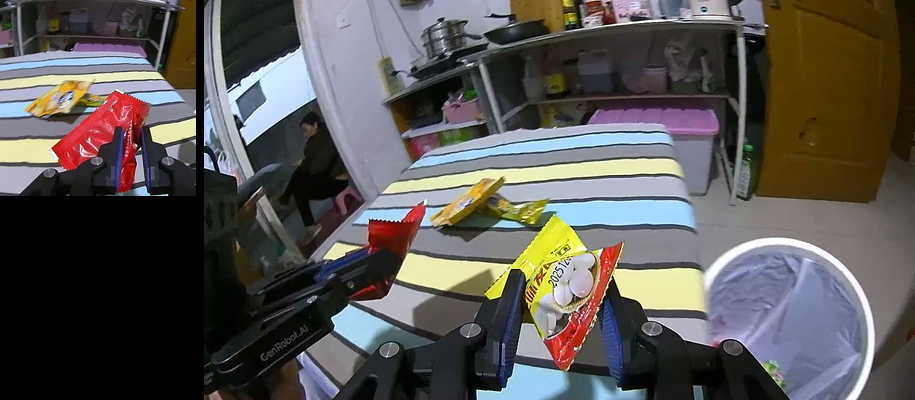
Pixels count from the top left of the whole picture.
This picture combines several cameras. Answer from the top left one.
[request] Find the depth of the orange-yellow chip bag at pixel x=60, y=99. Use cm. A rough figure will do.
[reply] It's 28 cm away.
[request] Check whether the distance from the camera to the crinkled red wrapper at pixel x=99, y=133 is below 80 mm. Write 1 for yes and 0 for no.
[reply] 0
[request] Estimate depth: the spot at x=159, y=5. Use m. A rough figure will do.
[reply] It's about 0.80 m away.
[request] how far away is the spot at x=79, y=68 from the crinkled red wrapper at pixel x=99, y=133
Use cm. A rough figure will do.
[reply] Just about 34 cm.
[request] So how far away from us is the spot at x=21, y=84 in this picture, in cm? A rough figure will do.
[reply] 37 cm from the camera.
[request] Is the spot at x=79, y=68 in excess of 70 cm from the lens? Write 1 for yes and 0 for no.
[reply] 0
